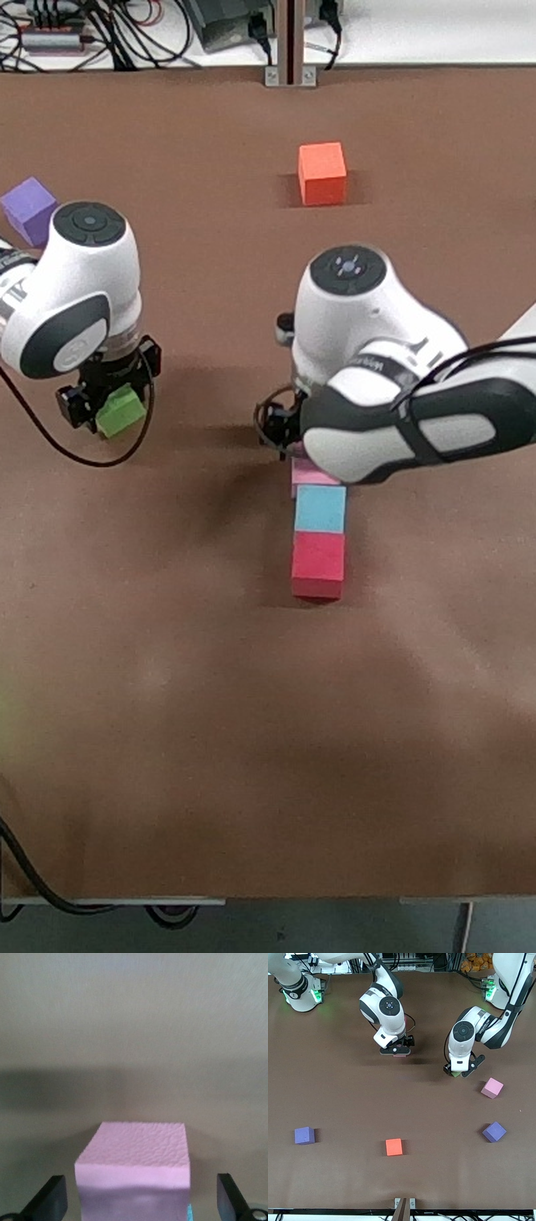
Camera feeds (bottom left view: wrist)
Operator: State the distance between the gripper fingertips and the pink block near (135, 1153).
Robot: Around 0.028 m.
